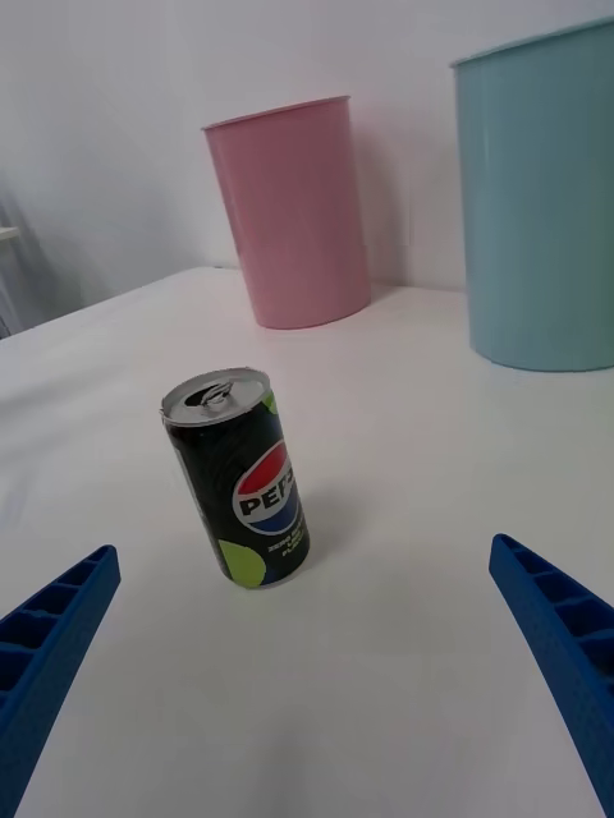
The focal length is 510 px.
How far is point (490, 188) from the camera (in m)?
0.351
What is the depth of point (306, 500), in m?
0.313
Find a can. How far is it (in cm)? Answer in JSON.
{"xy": [238, 479], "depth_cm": 22.3}
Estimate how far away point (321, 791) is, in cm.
17.3
